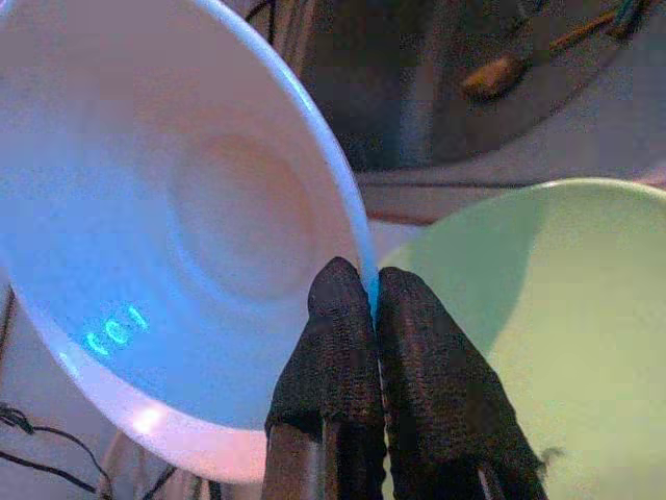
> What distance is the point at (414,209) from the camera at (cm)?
~25cm.
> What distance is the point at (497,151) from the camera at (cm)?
~21cm.
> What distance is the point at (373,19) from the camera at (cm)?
~48cm.
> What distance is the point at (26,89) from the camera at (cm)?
~14cm.
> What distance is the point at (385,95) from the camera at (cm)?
~50cm.
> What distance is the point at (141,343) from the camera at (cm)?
~18cm.
